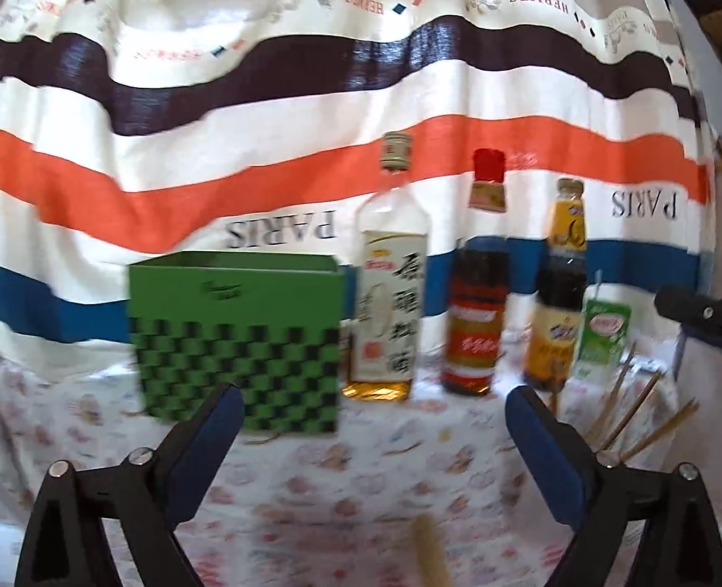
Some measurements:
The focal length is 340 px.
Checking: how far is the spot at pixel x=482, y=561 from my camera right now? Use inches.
9.5

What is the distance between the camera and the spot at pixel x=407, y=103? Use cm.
31.8

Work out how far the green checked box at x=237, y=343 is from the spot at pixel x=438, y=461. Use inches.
8.9

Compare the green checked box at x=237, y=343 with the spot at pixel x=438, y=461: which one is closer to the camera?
green checked box at x=237, y=343

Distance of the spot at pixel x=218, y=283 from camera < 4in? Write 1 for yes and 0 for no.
0

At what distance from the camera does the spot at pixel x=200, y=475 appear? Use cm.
7.5

